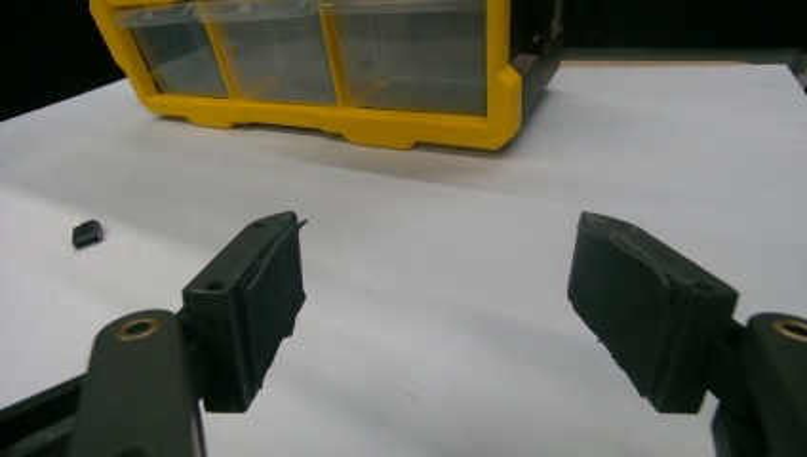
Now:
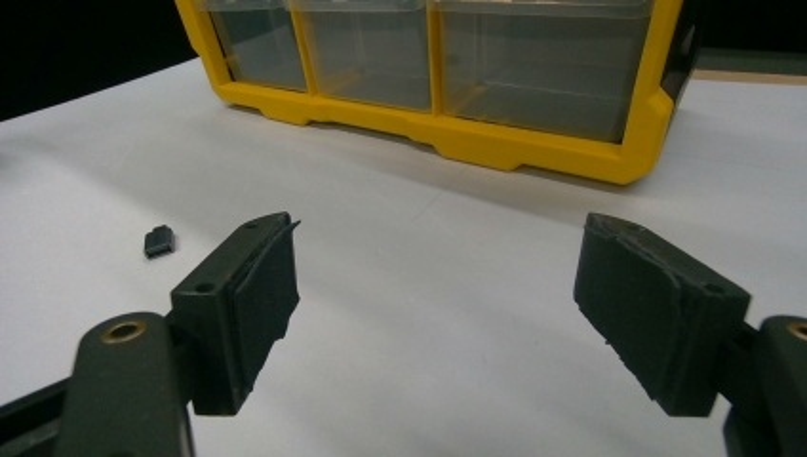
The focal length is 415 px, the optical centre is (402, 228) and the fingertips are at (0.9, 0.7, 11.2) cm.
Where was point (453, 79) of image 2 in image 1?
[360, 76]
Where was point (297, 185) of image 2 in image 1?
[220, 178]
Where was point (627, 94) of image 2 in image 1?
[486, 73]
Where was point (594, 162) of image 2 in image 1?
[470, 133]
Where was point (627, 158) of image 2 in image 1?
[493, 127]
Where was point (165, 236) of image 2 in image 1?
[92, 228]
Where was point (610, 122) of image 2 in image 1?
[480, 100]
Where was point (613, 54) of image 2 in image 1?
[480, 46]
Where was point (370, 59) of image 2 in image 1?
[289, 66]
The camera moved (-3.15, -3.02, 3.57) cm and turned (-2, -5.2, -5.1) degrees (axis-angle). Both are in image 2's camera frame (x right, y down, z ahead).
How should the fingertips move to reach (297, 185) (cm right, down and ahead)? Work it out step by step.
Same point in image 1: (220, 178)
Lens distortion: small
With the camera's turn undone = (220, 178) rotated by (2, 5.2, 5.1) degrees = (268, 151)
Disparity in y = 151 - 185 = -34 px
Pixels from centre = 151 - 228 = -77 px
Depth = (focal length * move down - pixels from centre * move ahead) / disparity = (415 * (-3.02) - (-77) * 3.57) / (-34) = (-1253.3 - (-274.89)) / (-34) = -978.41 / (-34) = 28.8 cm
Right of the camera = (x - centre x) * depth / focal length = (297 - 402) * 28.8 / 415 = -7.3 cm
Down from the camera = (y - centre y) * depth / focal length = (185 - 228) * 28.8 / 415 = -3.0 cm
Offset = (right, down, depth) - fingertips = (-7.3, -3.0, 28.8) - (0.9, 0.7, 11.2) = (-8.2, -3.7, 17.6) cm
Between the fingers? no
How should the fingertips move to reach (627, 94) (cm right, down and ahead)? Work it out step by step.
Same point in image 1: (486, 73)
Lens distortion: small
With the camera's turn undone = (486, 73) rotated by (2, 5.2, 5.1) degrees = (542, 62)
Disparity in x = 542 - 627 = -85 px
Pixels from centre = 542 - 402 = 140 px
Depth = (focal length * move right - pixels from centre * move ahead) / disparity = (415 * (-3.15) - 140 * 3.57) / (-85) = (-1307.25 - 499.8) / (-85) = -1807.05 / (-85) = 21.3 cm
Right of the camera = (x - centre x) * depth / focal length = (627 - 402) * 21.3 / 415 = 11.5 cm
Down from the camera = (y - centre y) * depth / focal length = (94 - 228) * 21.3 / 415 = -6.9 cm
Offset = (right, down, depth) - fingertips = (11.5, -6.9, 21.3) - (0.9, 0.7, 11.2) = (10.6, -7.6, 10.1) cm
Between the fingers? no
